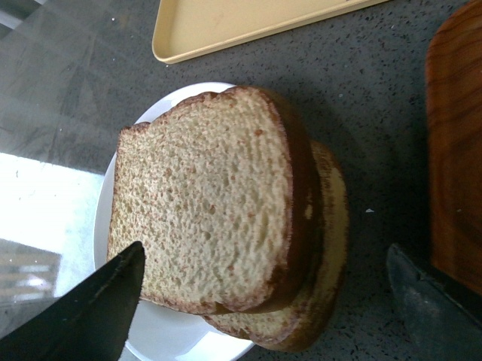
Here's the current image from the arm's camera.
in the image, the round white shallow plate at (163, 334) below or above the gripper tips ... below
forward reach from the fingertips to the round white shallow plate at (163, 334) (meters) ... 0.044
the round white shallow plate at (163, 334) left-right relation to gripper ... left
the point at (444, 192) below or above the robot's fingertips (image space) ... above
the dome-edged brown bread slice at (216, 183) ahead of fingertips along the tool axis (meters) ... 0.039
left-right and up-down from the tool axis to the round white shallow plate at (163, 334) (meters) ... 0.059 left, then 0.114 down
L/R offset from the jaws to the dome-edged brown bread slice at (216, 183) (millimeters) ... 19 left
